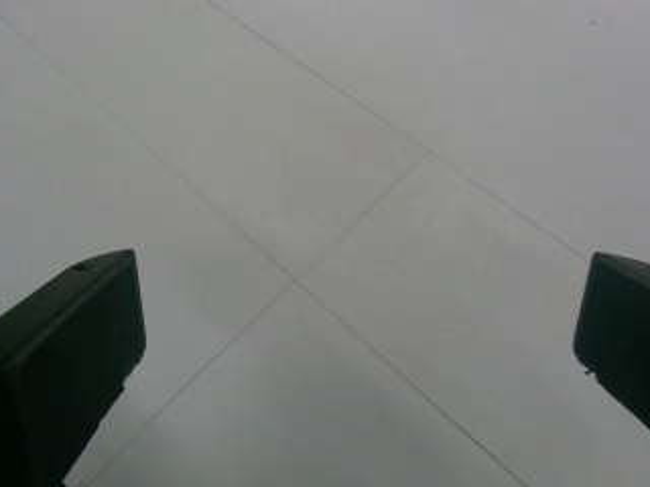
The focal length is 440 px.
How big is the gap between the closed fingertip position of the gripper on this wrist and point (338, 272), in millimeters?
75

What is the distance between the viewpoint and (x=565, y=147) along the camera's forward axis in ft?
0.72

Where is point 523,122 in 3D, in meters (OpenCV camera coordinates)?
(0.101, -0.061, 0.226)

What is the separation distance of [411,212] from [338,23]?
130 mm

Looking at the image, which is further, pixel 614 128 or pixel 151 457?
pixel 614 128

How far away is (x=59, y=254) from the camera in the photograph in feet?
0.62

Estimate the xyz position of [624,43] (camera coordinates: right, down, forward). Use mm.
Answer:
(171, -114, 253)

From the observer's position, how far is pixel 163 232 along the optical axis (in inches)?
7.65

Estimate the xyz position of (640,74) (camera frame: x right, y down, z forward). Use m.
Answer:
(0.172, -0.093, 0.243)

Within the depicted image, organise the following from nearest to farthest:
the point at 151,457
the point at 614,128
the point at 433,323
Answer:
the point at 151,457 < the point at 433,323 < the point at 614,128

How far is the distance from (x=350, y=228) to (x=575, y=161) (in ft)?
0.38

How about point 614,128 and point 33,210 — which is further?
point 614,128

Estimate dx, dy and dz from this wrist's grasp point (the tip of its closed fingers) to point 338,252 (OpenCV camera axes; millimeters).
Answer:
(-1, -5, 79)

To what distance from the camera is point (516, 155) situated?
0.711ft

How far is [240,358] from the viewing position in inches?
6.73

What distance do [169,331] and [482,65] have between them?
211 mm

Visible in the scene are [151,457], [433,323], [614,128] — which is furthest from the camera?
[614,128]

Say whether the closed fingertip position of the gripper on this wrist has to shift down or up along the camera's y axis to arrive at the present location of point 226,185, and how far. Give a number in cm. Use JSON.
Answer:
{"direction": "up", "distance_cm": 3.6}

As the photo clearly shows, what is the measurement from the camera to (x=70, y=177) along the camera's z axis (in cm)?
20.6

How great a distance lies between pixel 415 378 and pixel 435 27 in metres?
0.20

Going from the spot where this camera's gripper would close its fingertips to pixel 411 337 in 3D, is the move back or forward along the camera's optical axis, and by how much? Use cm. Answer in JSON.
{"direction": "forward", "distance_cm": 6.3}

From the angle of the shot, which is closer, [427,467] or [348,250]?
[427,467]

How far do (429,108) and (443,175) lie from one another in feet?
0.14

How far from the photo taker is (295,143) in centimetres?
21.7

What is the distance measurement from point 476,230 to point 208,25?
0.621ft

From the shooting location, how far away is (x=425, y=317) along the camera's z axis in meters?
0.18

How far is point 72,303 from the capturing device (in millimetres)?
69
